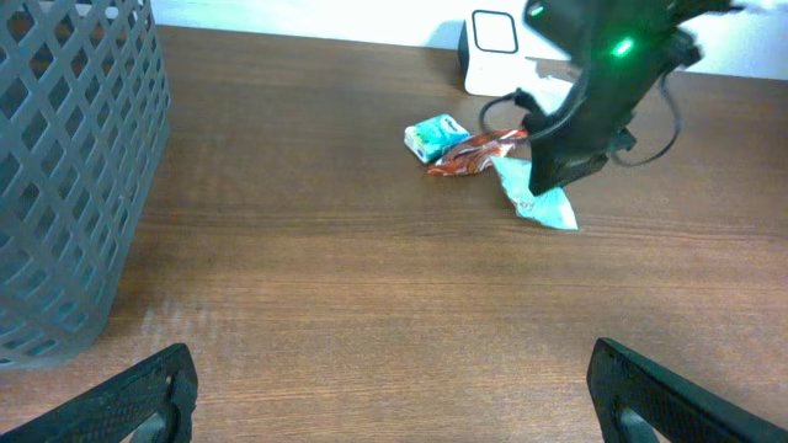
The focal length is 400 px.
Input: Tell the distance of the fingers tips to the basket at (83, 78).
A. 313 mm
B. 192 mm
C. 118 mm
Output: A.
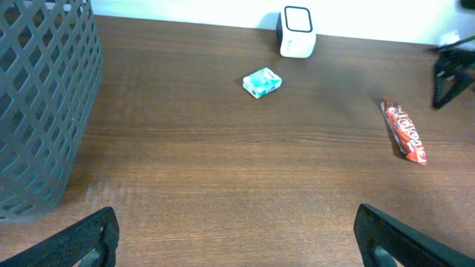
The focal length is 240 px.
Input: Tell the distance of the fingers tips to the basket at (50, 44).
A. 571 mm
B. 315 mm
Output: B.
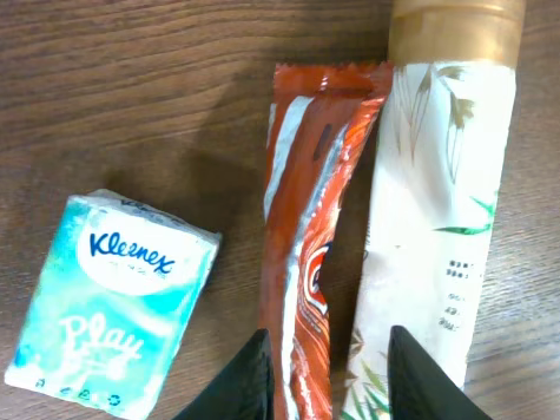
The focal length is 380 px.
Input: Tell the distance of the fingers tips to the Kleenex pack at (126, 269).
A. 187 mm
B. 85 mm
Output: B.
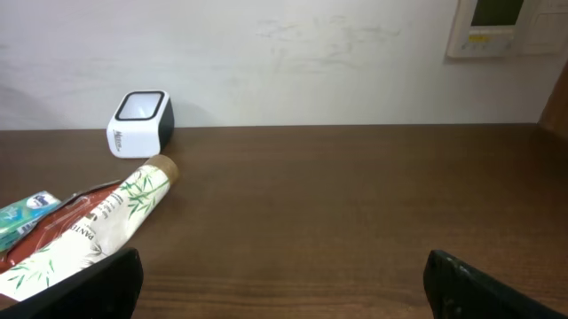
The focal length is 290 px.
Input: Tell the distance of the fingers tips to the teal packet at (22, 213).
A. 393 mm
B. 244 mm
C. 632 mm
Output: A.
